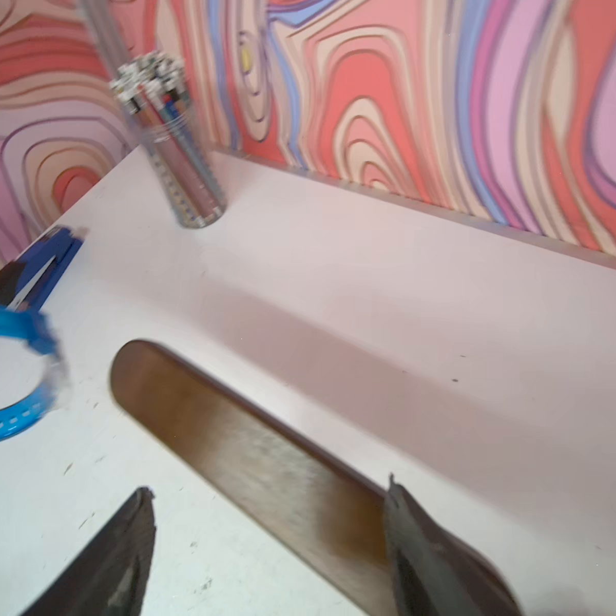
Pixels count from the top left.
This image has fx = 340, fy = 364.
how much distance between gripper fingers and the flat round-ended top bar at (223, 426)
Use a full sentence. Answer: Measured from the fingertips, the flat round-ended top bar at (223, 426) is 4.2 inches away.
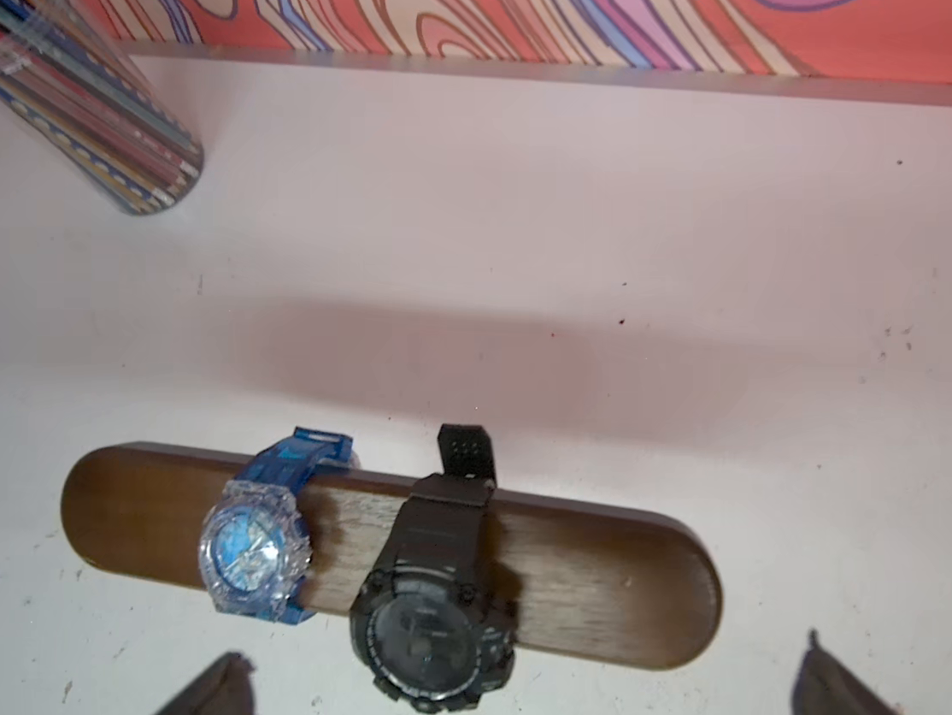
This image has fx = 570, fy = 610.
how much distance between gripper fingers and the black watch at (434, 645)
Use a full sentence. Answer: Measured from the fingertips, the black watch at (434, 645) is 3.9 inches away.
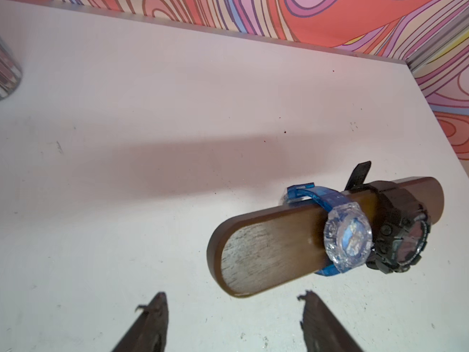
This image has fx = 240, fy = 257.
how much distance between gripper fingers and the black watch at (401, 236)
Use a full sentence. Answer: Measured from the fingertips, the black watch at (401, 236) is 6.1 inches away.
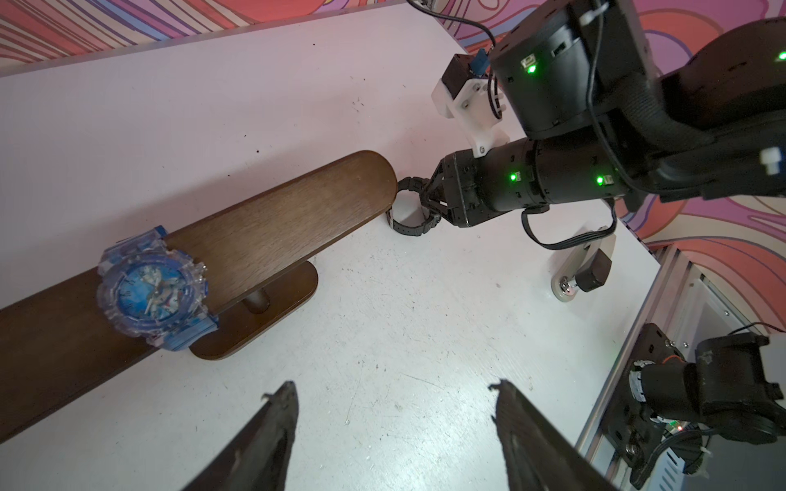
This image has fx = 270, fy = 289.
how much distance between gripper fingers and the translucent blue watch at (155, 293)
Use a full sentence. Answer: Measured from the fingertips, the translucent blue watch at (155, 293) is 4.6 inches away.
